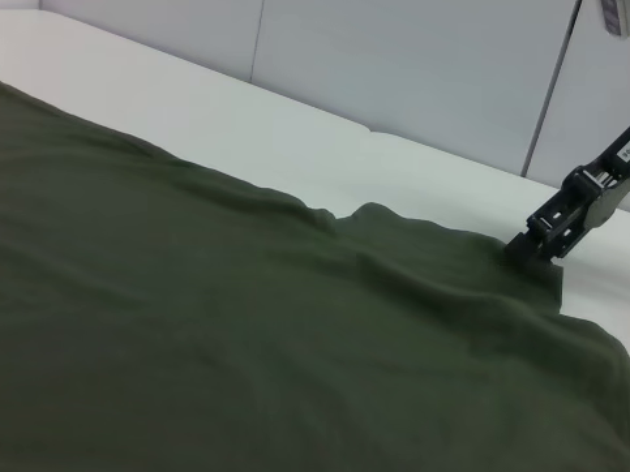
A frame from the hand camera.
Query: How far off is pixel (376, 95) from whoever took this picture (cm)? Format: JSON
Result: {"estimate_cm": 94.9}
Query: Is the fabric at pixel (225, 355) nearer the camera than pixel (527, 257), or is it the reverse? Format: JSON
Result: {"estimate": "fabric at pixel (225, 355)"}
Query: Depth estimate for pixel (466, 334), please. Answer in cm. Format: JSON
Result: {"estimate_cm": 50.0}
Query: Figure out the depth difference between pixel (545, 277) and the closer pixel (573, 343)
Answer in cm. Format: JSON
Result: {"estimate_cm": 12.9}
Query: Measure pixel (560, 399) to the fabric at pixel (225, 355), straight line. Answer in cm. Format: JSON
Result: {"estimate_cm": 19.0}
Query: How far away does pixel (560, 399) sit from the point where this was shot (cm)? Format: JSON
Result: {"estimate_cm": 45.4}
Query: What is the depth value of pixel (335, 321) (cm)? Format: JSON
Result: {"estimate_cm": 49.2}
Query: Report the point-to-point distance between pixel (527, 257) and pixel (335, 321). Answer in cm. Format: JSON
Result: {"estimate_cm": 19.6}
